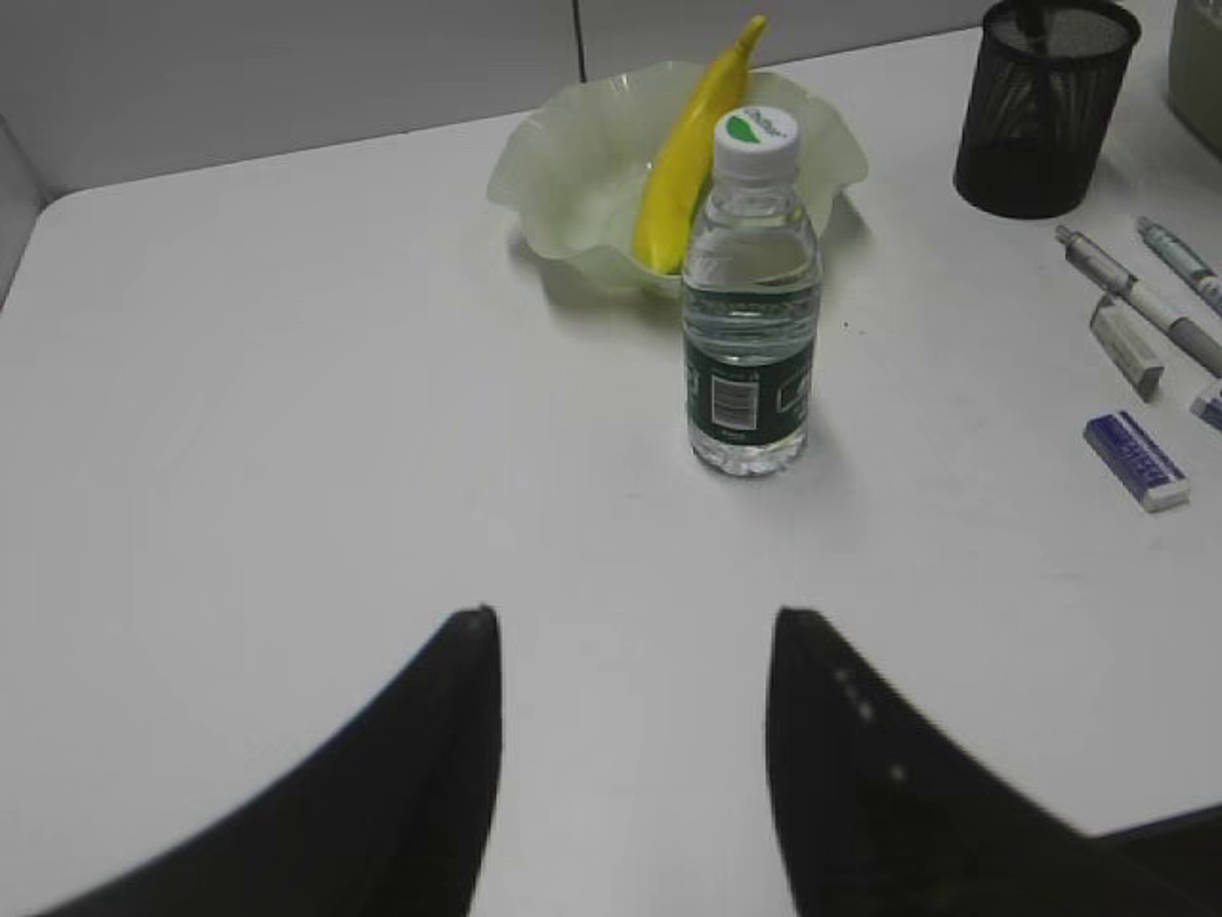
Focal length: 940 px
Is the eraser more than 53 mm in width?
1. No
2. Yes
1. No
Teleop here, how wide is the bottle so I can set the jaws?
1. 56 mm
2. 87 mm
1. 56 mm
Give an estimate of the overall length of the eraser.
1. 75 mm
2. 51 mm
2. 51 mm
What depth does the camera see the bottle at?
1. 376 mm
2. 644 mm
1. 376 mm
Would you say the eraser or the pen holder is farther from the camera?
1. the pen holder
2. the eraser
1. the pen holder
